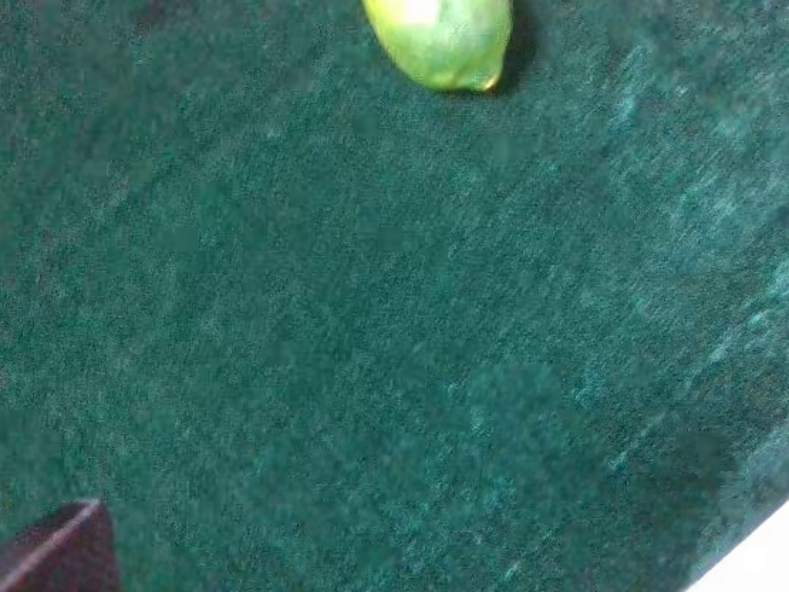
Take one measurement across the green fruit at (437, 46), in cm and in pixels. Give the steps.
Actual span ≈ 6.0 cm
Endpoints: (381, 46), (506, 46)
Span in pixels = 506 - 381 = 125 px
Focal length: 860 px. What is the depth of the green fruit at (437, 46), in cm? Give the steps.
Depth = focal length · actual span / span in pixels = 860 · 6.0 / 125 = 41.3 cm
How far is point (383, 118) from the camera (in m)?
0.435
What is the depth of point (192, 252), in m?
0.426
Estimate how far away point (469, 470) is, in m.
0.404
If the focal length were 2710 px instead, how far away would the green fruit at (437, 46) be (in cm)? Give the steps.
Depth = focal length · actual span / span in pixels = 2710 · 6.0 / 125 = 130.1 cm
